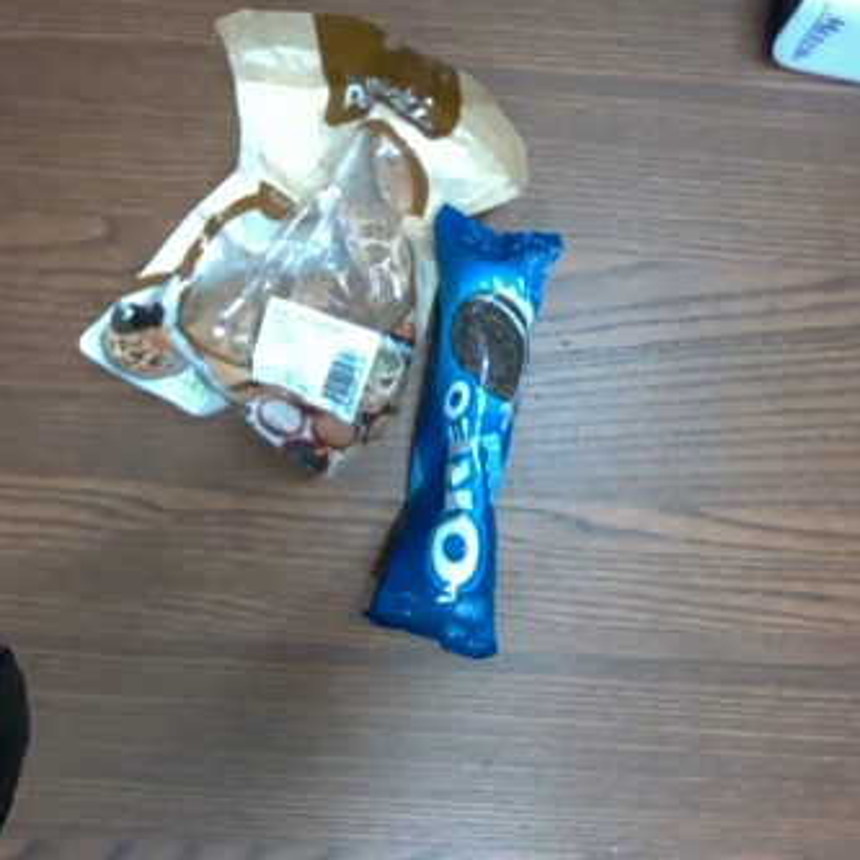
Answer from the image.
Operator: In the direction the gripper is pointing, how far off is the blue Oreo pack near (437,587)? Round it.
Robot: 22 cm forward.
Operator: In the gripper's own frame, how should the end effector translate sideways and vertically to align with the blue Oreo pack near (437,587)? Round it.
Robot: The in-plane displacement from the gripper axis to the blue Oreo pack near (437,587) amounts to 1 cm to the left and 16 cm down.
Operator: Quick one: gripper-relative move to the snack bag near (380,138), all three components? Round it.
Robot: Looks like 3 cm to the left, 1 cm up and 31 cm forward.
